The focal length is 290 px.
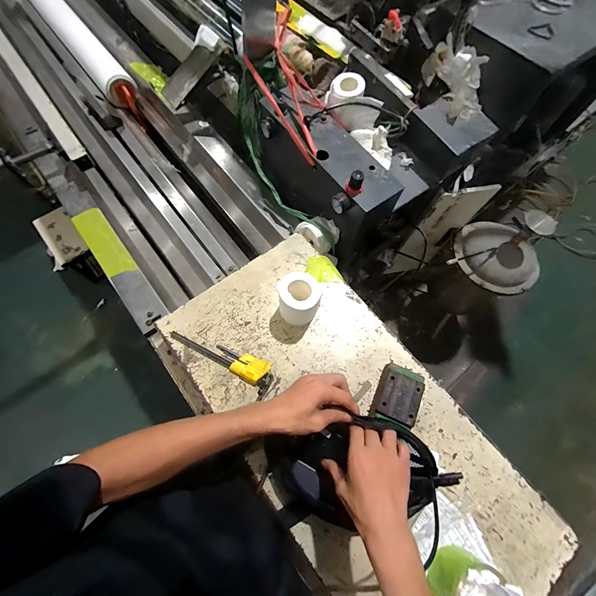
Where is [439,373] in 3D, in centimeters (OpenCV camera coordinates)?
(71.5, 38.0, 145.1)

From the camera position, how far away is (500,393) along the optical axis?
1.44 metres

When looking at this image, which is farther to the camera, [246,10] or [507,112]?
[507,112]

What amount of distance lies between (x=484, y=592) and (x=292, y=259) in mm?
637

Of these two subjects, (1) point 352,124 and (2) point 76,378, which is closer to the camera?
(1) point 352,124

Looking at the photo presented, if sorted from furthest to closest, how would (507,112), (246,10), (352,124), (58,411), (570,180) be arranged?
1. (570,180)
2. (58,411)
3. (507,112)
4. (352,124)
5. (246,10)

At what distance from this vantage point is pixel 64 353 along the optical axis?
4.684 feet

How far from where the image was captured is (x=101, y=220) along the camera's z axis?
747 mm

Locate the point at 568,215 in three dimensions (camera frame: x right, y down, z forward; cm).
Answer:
(193.2, -59.3, 205.9)

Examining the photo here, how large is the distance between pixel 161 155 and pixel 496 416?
1.84 meters

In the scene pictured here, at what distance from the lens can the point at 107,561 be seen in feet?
0.83

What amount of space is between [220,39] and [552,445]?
2.07 meters

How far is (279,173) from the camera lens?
2.436ft

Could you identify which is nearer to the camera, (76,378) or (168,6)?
(168,6)

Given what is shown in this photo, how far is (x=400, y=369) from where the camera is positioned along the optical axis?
0.55 metres

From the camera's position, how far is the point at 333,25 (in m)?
0.82

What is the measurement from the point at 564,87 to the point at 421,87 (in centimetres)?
147.5

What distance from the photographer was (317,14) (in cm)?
84.2

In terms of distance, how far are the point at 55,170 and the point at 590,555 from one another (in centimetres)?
244.5

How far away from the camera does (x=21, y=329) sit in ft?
4.87

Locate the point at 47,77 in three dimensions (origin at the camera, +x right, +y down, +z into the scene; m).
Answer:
(-0.909, -0.800, 1.045)

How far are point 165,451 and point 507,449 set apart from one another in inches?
66.78

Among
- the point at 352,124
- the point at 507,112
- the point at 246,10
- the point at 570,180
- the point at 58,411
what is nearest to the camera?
the point at 246,10
